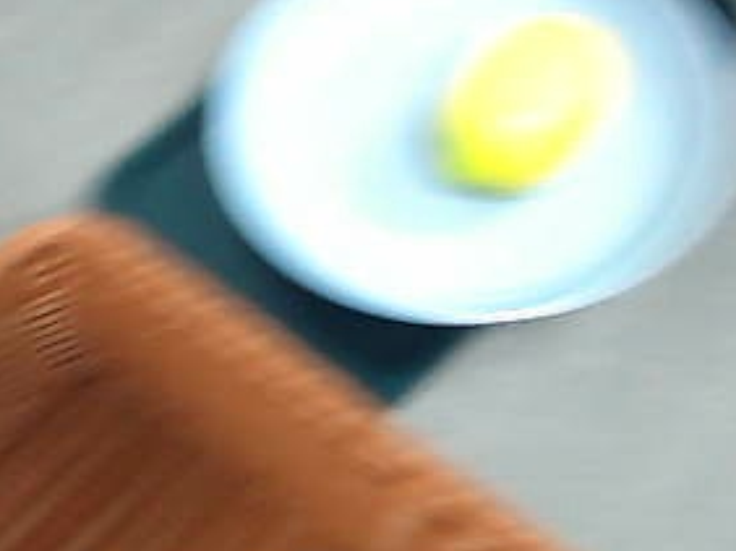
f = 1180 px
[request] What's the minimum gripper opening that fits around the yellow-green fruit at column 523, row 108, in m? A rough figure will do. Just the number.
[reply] 0.05
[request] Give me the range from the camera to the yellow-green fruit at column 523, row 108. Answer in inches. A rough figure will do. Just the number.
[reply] 17
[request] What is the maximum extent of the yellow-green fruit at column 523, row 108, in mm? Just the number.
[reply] 80
